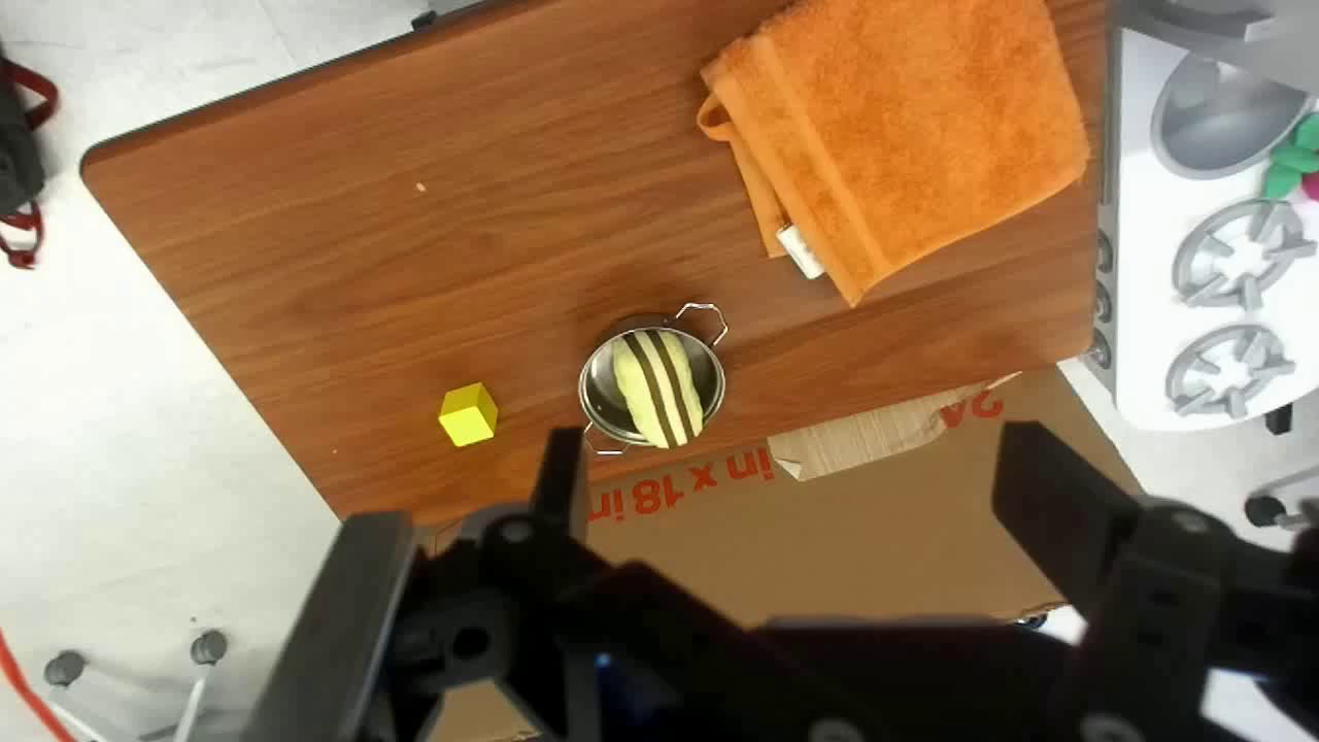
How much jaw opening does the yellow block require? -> Approx. 1.6 inches
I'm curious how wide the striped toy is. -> Approx. 1.8 inches
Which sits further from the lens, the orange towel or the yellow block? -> The yellow block
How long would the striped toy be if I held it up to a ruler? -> Approx. 3.3 inches
